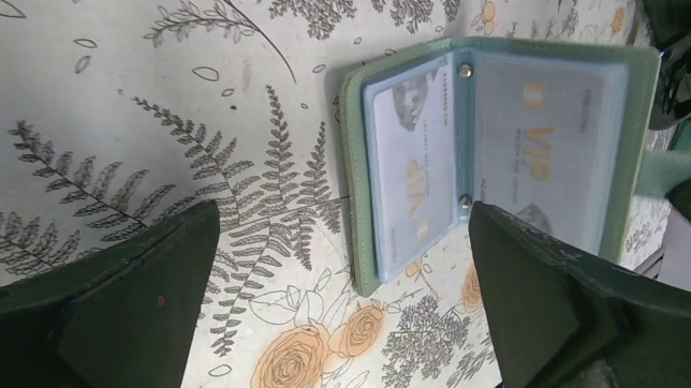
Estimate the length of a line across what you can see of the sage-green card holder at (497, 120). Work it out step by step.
Physical size ≈ 11.3 cm
Edge pixels: (346, 172), (642, 148)
Apparent size = sqrt((642 - 346)^2 + (172 - 148)^2) = 297 px
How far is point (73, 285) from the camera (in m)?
0.08
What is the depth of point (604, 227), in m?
0.19
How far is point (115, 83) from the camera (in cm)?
12.4
